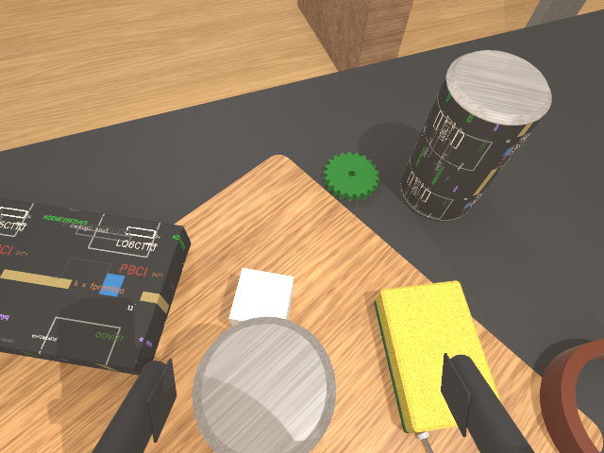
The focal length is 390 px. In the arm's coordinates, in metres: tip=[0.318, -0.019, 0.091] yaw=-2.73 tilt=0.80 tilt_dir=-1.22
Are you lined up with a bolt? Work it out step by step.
Bolt: at (426, 441)
Spot straight below the gripper: (302, 391)
Gap right in the picture: about 0.083 m
Gap up in the picture: about -0.017 m
Picture right, in the arm's axes = (cos(yaw), sin(yaw)) = (cos(-2.73), sin(-2.73)) = (-0.916, -0.400)
Picture up, in the arm's axes = (-sin(yaw), cos(yaw)) = (0.400, -0.916)
Move = gap right * picture right + gap up * picture up = 0.083 * (-0.916, -0.400) + (-0.017) * (0.400, -0.916) = (-0.083, -0.018) m
Goal = tip + move = (0.318, -0.019) + (-0.083, -0.018) = (0.235, -0.037) m
Length of the move = sqrt((-0.083)^2 + (-0.018)^2) = 0.085 m
Lined up (within 0.02 m)? 0.085 >= 0.02, so no
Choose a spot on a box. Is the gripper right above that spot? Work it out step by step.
Box: at (86, 285)
Spot straight below the gripper: (302, 391)
Gap right in the picture: about -0.141 m
Gap up in the picture: about 0.080 m
Picture right, in the arm's axes = (cos(yaw), sin(yaw)) = (cos(-2.73), sin(-2.73)) = (-0.916, -0.400)
Picture up, in the arm's axes = (-sin(yaw), cos(yaw)) = (0.400, -0.916)
Move = gap right * picture right + gap up * picture up = -0.141 * (-0.916, -0.400) + 0.080 * (0.400, -0.916) = (0.161, -0.017) m
Goal = tip + move = (0.318, -0.019) + (0.161, -0.017) = (0.479, -0.036) m
Length of the move = sqrt(0.161^2 + (-0.017)^2) = 0.162 m
Lined up (within 0.02 m)? 0.162 >= 0.02, so no
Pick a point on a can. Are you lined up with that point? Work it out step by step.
Can: at (264, 389)
Spot straight below the gripper: (302, 391)
Gap right in the picture: about -0.014 m
Gap up in the picture: about 0.001 m
Picture right, in the arm's axes = (cos(yaw), sin(yaw)) = (cos(-2.73), sin(-2.73)) = (-0.916, -0.400)
Picture up, in the arm's axes = (-sin(yaw), cos(yaw)) = (0.400, -0.916)
Move = gap right * picture right + gap up * picture up = -0.014 * (-0.916, -0.400) + 0.001 * (0.400, -0.916) = (0.013, 0.005) m
Goal = tip + move = (0.318, -0.019) + (0.013, 0.005) = (0.331, -0.014) m
Length of the move = sqrt(0.013^2 + 0.005^2) = 0.014 m
Lined up (within 0.02 m)? 0.014 < 0.02, so yes
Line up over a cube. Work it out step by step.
Cube: at (261, 295)
Spot straight below the gripper: (302, 391)
Gap right in the picture: about -0.022 m
Gap up in the picture: about 0.070 m
Picture right, in the arm's axes = (cos(yaw), sin(yaw)) = (cos(-2.73), sin(-2.73)) = (-0.916, -0.400)
Picture up, in the arm's axes = (-sin(yaw), cos(yaw)) = (0.400, -0.916)
Move = gap right * picture right + gap up * picture up = -0.022 * (-0.916, -0.400) + 0.070 * (0.400, -0.916) = (0.048, -0.055) m
Goal = tip + move = (0.318, -0.019) + (0.048, -0.055) = (0.366, -0.074) m
Length of the move = sqrt(0.048^2 + (-0.055)^2) = 0.073 m
Lined up before the move (within 0.02 m)? 0.073 >= 0.02, so no
